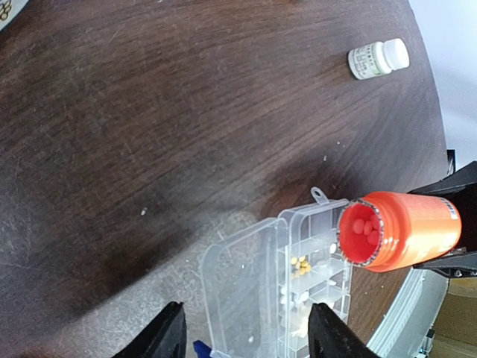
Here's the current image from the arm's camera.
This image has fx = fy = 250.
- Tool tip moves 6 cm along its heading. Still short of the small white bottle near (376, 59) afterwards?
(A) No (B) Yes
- B
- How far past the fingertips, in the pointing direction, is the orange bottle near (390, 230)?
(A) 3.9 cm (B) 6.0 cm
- A
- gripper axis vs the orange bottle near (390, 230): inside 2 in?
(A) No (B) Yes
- A
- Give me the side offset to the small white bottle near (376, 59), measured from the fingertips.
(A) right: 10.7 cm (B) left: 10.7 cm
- A
